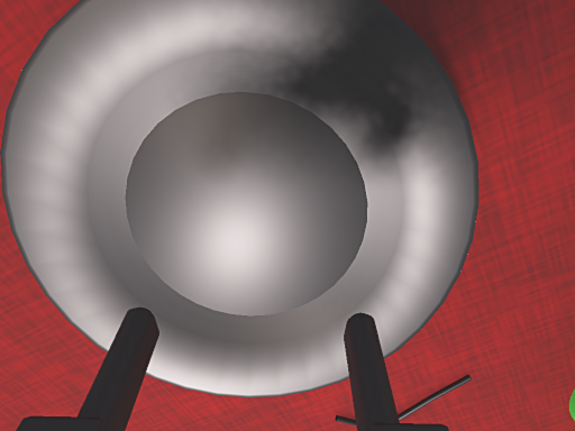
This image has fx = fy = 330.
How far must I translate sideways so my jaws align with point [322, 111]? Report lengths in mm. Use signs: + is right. 32
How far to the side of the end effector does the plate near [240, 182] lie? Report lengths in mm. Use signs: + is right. -14
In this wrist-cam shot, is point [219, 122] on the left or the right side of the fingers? left
